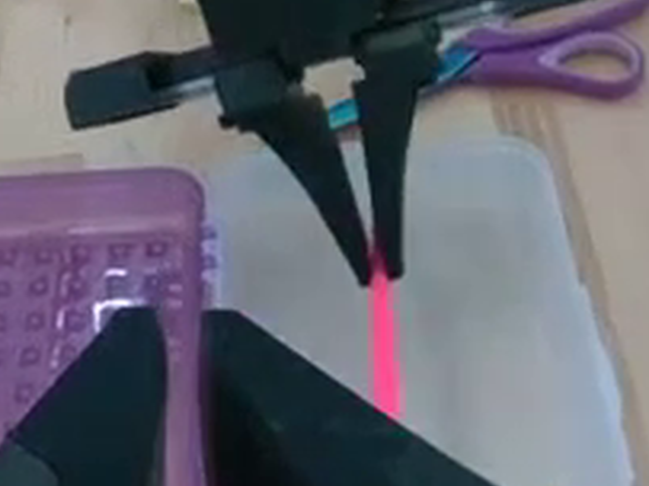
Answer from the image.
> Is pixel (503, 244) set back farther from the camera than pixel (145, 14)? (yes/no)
No
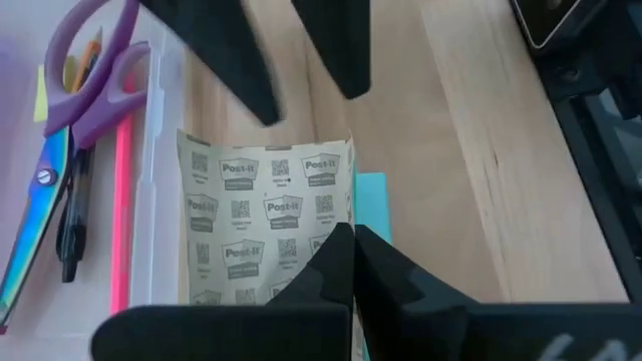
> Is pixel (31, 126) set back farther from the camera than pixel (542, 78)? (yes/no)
Yes
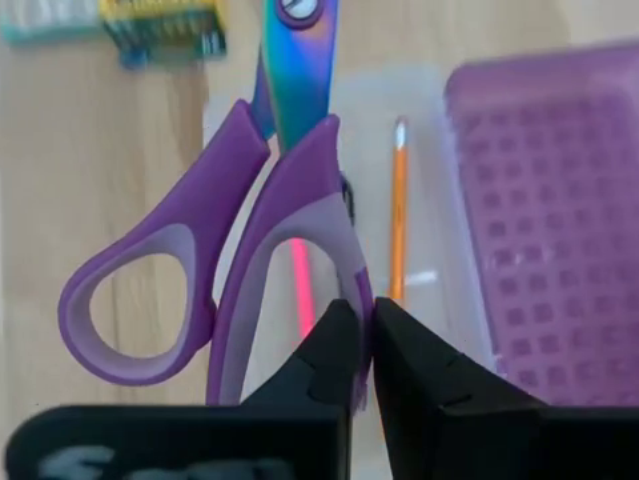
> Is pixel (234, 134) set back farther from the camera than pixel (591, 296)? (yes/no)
No
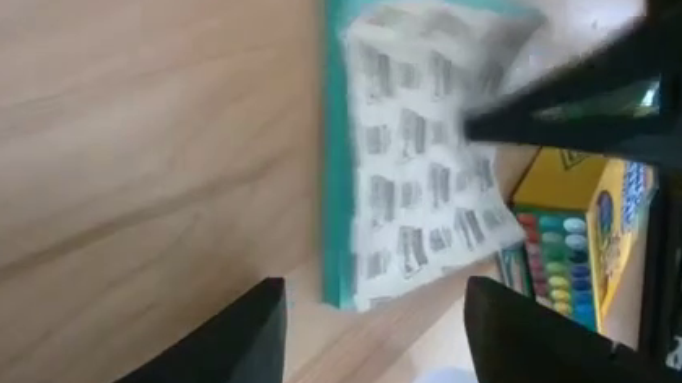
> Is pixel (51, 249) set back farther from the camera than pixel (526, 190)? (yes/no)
No
